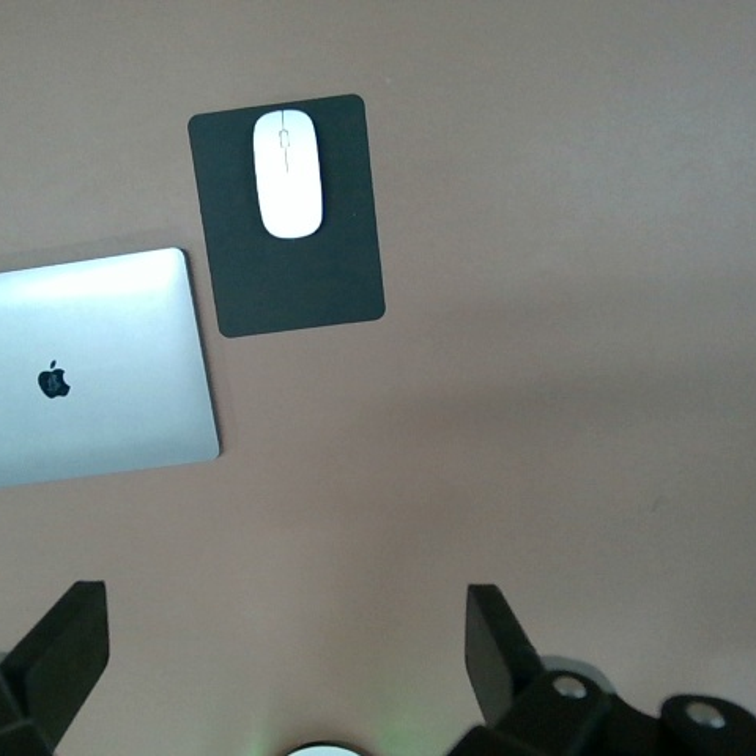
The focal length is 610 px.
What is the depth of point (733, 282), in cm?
59.6
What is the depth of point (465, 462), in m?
0.63
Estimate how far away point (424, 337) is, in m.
0.60
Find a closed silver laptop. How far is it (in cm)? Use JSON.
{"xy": [54, 370], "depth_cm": 60.1}
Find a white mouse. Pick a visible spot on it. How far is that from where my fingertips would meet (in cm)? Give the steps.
Where the fingertips would meet: pixel (286, 615), depth ≈ 16.4 cm
White mouse: pixel (285, 175), depth ≈ 55.2 cm
Forward = object depth − fingertip depth = 55.2 − 16.4 = 38.8 cm
Right of the fingertips ≈ -2.5 cm
Down from the fingertips ≈ -25.2 cm
Straight-line distance = √(forward² + right² + down²) = √(38.8² + (-2.5)² + (-25.2)²) = 46.3 cm
